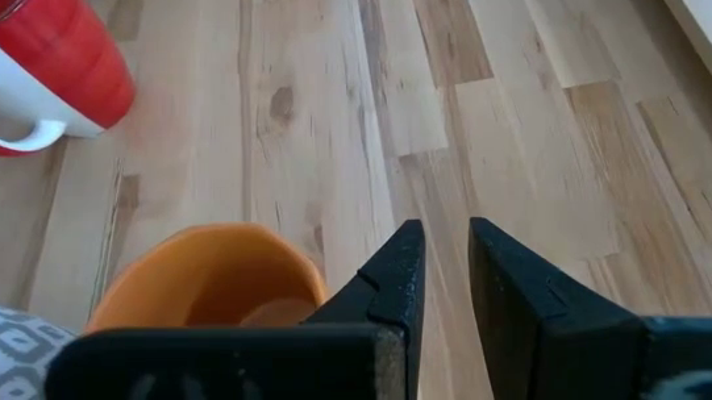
- alignment move for the round coffee mug @ (224, 275)? Round it.
- left 9 cm, then down 6 cm
- What's the forward offset of the round coffee mug @ (224, 275) from the fingertips along the tool axis? Round it.
- 7 cm
